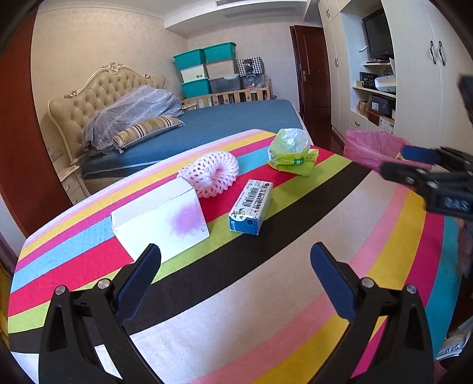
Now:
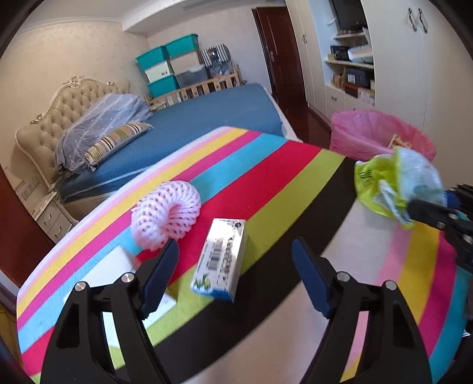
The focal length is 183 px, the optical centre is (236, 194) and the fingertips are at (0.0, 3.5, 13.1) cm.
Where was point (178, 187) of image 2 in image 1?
[226, 154]
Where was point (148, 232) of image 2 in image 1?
[200, 177]
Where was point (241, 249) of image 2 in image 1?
[266, 203]
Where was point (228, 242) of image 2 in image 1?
[259, 192]
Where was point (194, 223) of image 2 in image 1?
[231, 185]
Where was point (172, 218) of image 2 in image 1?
[215, 176]
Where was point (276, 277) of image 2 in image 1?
[290, 224]
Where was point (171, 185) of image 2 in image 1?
[220, 152]
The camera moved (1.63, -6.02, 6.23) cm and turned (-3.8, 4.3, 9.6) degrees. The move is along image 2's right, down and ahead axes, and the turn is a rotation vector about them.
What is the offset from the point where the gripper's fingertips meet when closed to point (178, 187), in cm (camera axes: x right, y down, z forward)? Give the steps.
Same point in image 1: (226, 154)
Lens distortion: small
Corrected for the turn = (226, 154) rotated by (3.8, -4.3, -9.6) degrees = (204, 144)
Parallax in y = 144 − 187 = -43 px
Pixels from centre = 144 − 194 = -50 px
Depth = (focal length × move down − pixels from centre × move ahead) / parallax = (183 × (-6.02) − (-50) × 6.23) / (-43) = (-1101.66 − (-311.5)) / (-43) = -790.16 / (-43) = 18.4 cm
Right of the camera ≈ -6.0 cm
Down from the camera ≈ -0.8 cm
Offset = (right, down, depth) − fingertips = (-6.0, -0.8, 18.4) − (0.0, 3.5, 13.1) = (-6.0, -4.3, 5.3) cm
Between the fingers? no
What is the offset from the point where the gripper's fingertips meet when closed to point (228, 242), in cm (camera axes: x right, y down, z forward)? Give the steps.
Same point in image 1: (259, 192)
Lens distortion: small
Corrected for the turn = (259, 192) rotated by (3.8, -4.3, -9.6) degrees = (244, 177)
Parallax in y = 177 − 242 = -65 px
Pixels from centre = 177 − 194 = -17 px
Depth = (focal length × move down − pixels from centre × move ahead) / parallax = (183 × (-6.02) − (-17) × 6.23) / (-65) = (-1101.66 − (-105.91)) / (-65) = -995.75 / (-65) = 15.3 cm
Right of the camera = (x − centre x) × depth / focal length = (228 − 236) × 15.3 / 183 = -0.7 cm
Down from the camera = (y − centre y) × depth / focal length = (242 − 194) × 15.3 / 183 = 4.0 cm
Offset = (right, down, depth) − fingertips = (-0.7, 4.0, 15.3) − (0.0, 3.5, 13.1) = (-0.7, 0.5, 2.2) cm
Between the fingers? no
